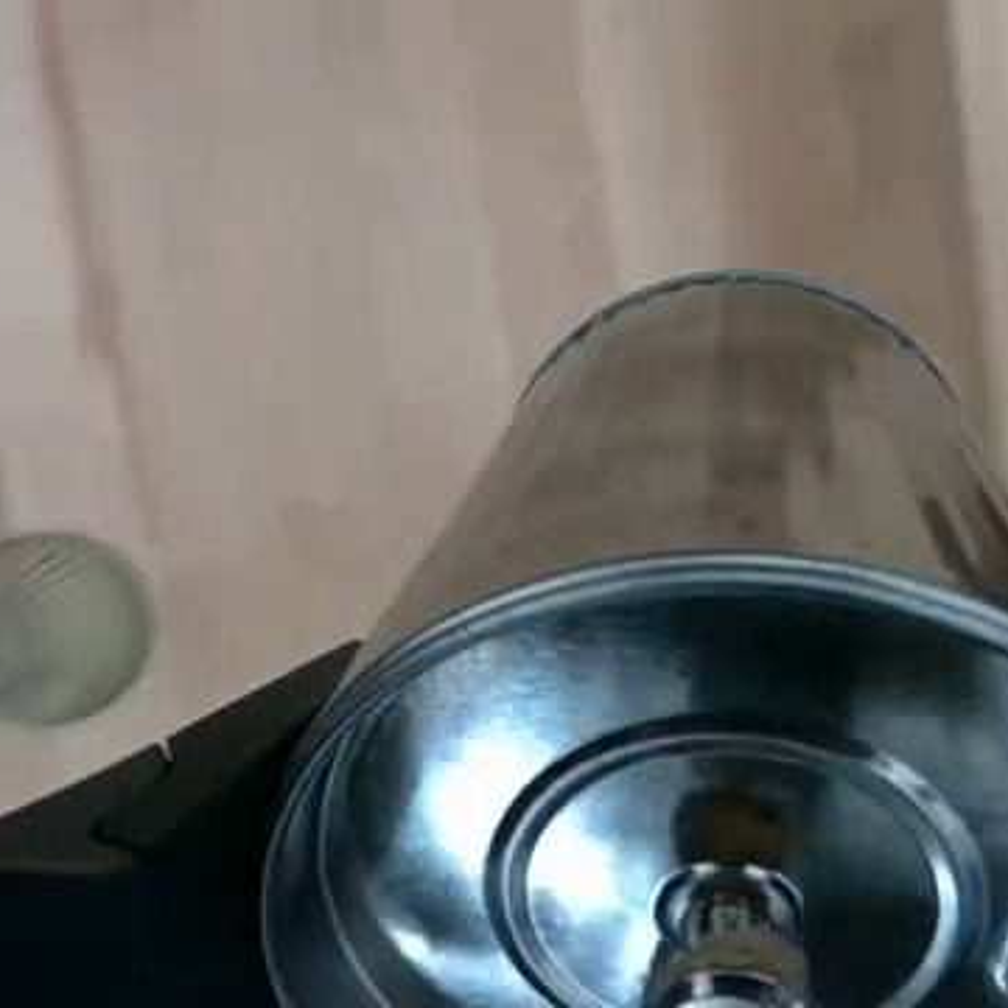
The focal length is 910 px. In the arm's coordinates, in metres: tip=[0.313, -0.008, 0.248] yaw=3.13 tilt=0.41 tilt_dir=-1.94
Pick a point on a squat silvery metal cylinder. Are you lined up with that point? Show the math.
Squat silvery metal cylinder: pixel (751, 704)
Where the gripper would land: (719, 663)
Error right in the image ≈ -0.006 m, ignoring height (the point only appears right of the landing spot because of the viewpoint)
Error up in the image ≈ 0.002 m
Image right, in the arm's axes = (cos(yaw), sin(yaw)) = (cos(3.13), sin(3.13)) = (-1.000, 0.012)
Image up, in the arm's axes = (-sin(yaw), cos(yaw)) = (-0.012, -1.000)
Move = error right × image right + error up × image up = -0.006 × (-1.000, 0.012) + 0.002 × (-0.012, -1.000) = (0.006, -0.002) m
Target = tip + move = (0.313, -0.008) + (0.006, -0.002) = (0.319, -0.010) m
Distance to move = √(0.006² + (-0.002)²) = 0.006 m
Lined up (within 0.02 m)? 0.006 < 0.02, so yes
